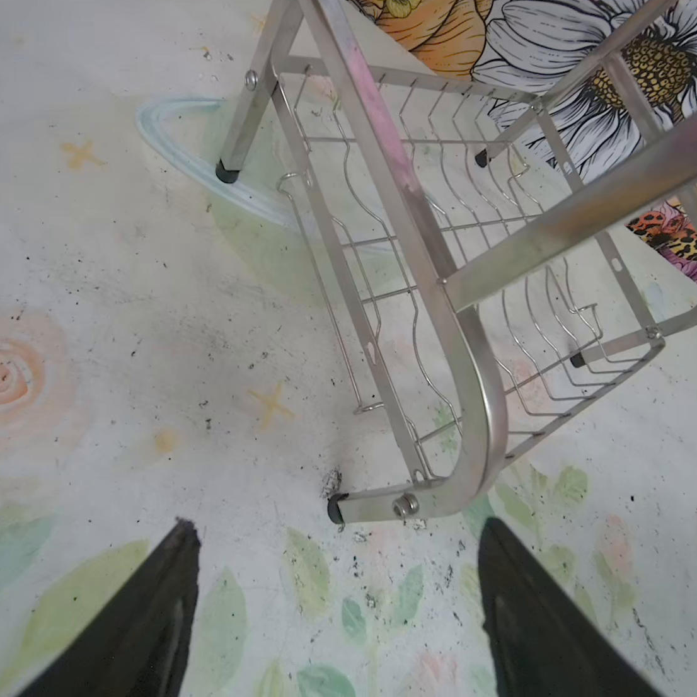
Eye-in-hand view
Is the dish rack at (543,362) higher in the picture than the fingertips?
yes
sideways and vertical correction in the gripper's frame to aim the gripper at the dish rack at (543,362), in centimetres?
right by 19.1, then down by 13.8
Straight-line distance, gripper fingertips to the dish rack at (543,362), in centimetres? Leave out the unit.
36.3
